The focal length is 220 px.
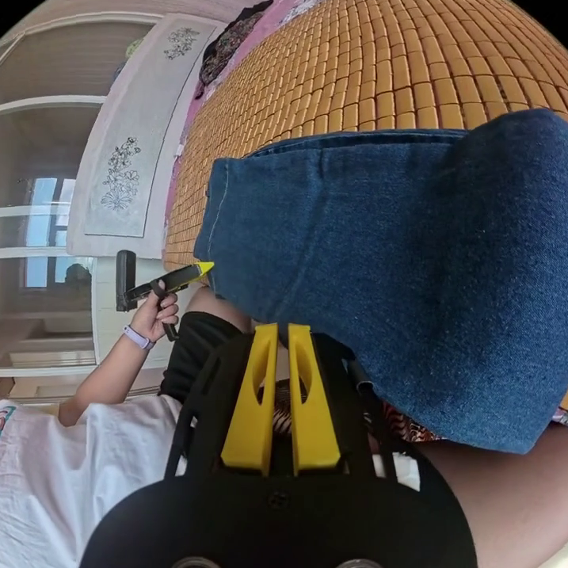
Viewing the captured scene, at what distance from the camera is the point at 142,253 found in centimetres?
97.6

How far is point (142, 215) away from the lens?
953 mm

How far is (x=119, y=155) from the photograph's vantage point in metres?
0.835

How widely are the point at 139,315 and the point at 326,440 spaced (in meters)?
0.376

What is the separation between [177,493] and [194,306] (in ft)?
1.599

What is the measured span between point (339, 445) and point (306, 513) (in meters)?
0.024

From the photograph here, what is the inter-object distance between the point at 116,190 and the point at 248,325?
0.990m

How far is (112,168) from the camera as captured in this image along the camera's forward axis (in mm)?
831

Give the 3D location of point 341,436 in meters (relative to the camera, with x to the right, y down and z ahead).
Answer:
(0.018, 0.046, 0.056)

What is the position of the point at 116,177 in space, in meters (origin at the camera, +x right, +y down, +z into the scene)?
(-0.795, -0.558, 0.851)

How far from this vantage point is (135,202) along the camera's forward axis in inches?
36.39

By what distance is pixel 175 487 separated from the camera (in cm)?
3.6

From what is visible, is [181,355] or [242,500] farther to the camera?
[181,355]

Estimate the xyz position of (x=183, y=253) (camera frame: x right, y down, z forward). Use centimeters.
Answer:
(-31.4, -10.5, 66.2)

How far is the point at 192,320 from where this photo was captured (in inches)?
16.71

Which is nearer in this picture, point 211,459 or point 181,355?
point 211,459

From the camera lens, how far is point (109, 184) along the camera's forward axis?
83.7 centimetres

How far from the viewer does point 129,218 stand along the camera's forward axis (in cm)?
91.9

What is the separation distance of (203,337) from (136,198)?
3.087 ft
